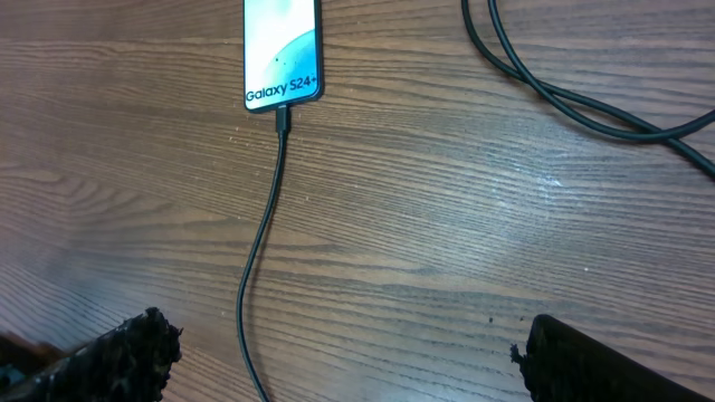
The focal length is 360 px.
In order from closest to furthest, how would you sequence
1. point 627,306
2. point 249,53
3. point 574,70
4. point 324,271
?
point 627,306, point 574,70, point 324,271, point 249,53

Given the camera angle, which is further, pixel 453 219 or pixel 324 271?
pixel 324 271

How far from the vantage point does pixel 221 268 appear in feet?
1.041

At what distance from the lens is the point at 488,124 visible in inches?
9.56

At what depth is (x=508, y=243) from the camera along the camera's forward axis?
23.1cm

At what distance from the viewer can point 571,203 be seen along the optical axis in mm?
219

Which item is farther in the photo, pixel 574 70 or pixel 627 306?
pixel 574 70

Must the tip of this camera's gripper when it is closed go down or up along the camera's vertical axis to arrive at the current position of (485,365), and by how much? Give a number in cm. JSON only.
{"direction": "down", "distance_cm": 7.1}

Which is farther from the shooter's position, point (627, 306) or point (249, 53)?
point (249, 53)

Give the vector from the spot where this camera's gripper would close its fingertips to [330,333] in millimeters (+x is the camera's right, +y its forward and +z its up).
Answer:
(-18, 177, -66)

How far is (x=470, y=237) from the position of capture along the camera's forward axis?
240 mm

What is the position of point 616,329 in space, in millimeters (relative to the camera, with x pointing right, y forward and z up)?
(149, 205, -75)

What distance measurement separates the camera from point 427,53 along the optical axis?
0.868 ft

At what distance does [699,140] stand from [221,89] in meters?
0.351

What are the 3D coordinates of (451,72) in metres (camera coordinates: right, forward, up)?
(0.069, 0.256, 0.090)

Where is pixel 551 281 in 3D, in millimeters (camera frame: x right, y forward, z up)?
(120, 219, -50)

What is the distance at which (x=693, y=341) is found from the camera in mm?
191

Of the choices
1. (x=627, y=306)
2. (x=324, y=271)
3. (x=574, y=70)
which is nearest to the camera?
(x=627, y=306)

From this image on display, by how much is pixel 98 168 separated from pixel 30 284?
0.563 feet

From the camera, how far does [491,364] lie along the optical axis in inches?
8.95

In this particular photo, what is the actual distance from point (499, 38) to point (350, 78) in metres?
0.113

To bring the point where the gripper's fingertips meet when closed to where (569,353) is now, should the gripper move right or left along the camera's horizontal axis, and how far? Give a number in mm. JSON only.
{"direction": "right", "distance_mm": 47}

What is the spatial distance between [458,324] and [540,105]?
0.497 ft

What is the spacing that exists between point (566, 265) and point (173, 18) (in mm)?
420

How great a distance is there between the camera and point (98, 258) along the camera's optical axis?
38.2cm

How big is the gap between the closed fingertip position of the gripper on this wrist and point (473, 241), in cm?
16.5

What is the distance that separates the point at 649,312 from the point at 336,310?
0.192 m
